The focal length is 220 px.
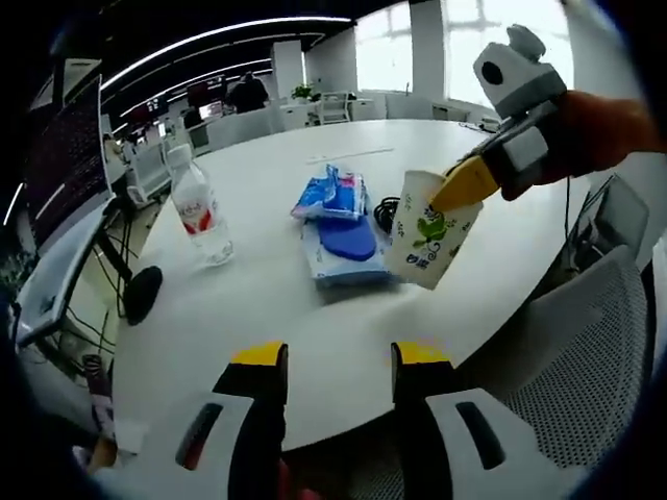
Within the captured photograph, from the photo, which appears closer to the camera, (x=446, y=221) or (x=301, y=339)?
(x=446, y=221)

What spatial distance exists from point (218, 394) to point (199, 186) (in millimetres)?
242

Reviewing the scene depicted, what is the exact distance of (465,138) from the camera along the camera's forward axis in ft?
2.88

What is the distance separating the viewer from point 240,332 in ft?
0.69

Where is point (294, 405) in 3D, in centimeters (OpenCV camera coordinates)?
(-3.9, 13.6, 15.2)

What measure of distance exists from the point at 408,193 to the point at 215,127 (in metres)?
1.21

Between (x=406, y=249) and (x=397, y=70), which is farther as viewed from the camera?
(x=397, y=70)

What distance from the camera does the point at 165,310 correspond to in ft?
0.74

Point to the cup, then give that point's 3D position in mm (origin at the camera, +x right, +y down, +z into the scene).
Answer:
(425, 230), at (62, -13, 150)

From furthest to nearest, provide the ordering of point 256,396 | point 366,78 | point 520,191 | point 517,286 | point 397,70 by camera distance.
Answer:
point 366,78, point 397,70, point 517,286, point 520,191, point 256,396

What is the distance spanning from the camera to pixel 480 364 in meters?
0.17

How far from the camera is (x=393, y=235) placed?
0.560ft

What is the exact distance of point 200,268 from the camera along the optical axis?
28.7 centimetres

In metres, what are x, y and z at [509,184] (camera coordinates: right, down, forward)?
(0.110, -0.041, 0.107)

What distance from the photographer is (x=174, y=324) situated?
210 mm

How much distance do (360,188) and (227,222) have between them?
9.98 inches

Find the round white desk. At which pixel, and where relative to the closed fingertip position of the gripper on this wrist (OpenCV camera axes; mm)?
(261, 313), offset (-86, 22, 104)

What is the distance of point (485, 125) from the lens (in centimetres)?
120.8

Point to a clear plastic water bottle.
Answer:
(200,208)

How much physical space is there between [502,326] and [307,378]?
216 millimetres
